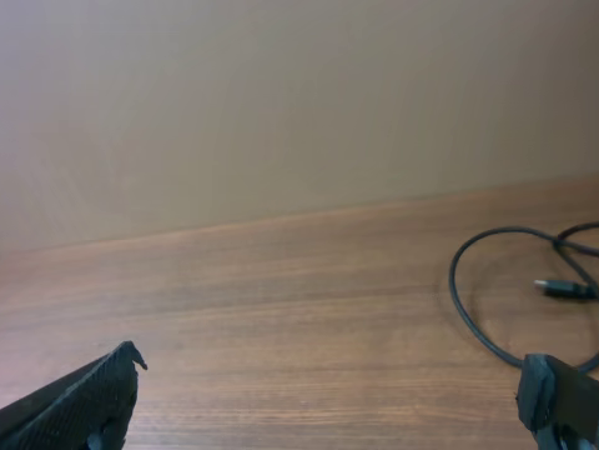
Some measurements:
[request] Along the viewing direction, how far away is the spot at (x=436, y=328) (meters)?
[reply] The spot at (x=436, y=328) sits about 0.353 m away.
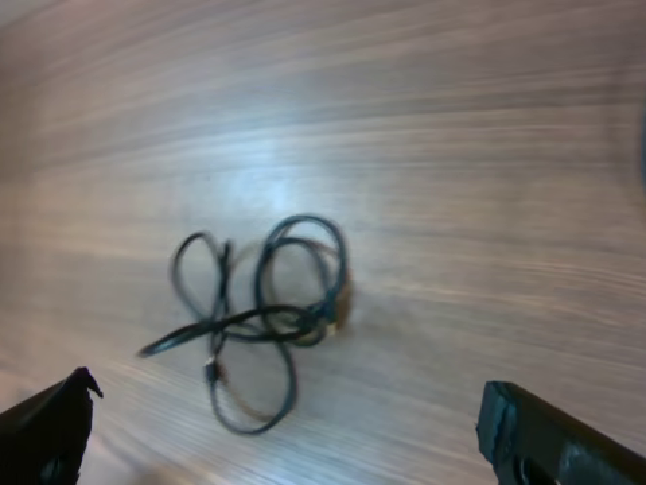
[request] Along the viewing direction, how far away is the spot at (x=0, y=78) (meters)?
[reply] The spot at (x=0, y=78) sits about 0.727 m away.
